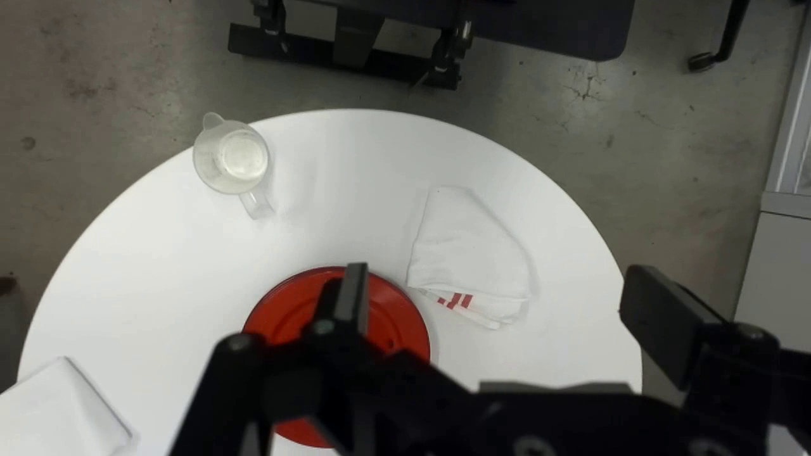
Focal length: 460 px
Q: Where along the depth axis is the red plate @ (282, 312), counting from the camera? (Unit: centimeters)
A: Roughly 61.2 centimeters.
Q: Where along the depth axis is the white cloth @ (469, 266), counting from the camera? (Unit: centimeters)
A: Roughly 67.6 centimeters.
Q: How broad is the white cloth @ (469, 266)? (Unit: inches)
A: Around 7.4 inches across.
